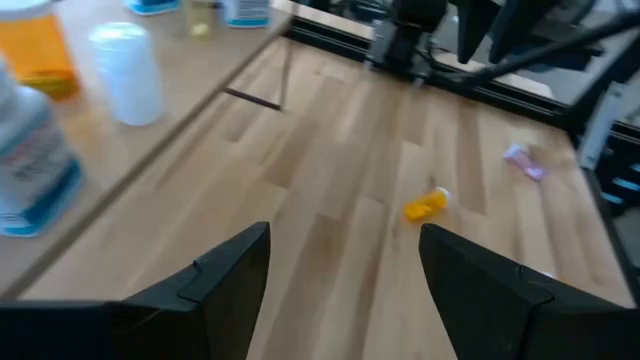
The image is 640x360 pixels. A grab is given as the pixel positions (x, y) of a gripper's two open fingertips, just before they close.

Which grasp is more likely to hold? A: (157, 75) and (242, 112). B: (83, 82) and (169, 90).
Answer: B

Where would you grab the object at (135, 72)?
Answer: [[83, 83], [174, 74]]

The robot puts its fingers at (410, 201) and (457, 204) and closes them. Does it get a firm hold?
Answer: No

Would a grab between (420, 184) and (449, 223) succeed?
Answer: Yes

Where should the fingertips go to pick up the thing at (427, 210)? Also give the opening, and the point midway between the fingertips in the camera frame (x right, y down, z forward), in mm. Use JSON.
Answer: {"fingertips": [[417, 188], [446, 221]], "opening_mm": 58, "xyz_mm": [145, 29, 429]}

